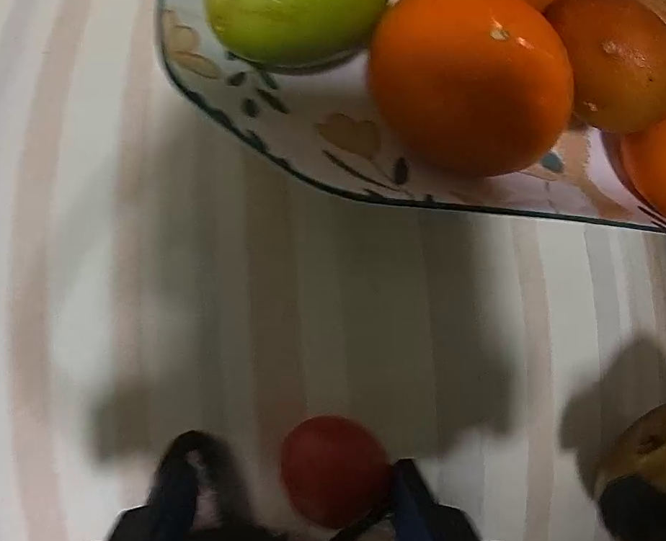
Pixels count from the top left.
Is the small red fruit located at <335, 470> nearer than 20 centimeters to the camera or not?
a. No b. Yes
b. Yes
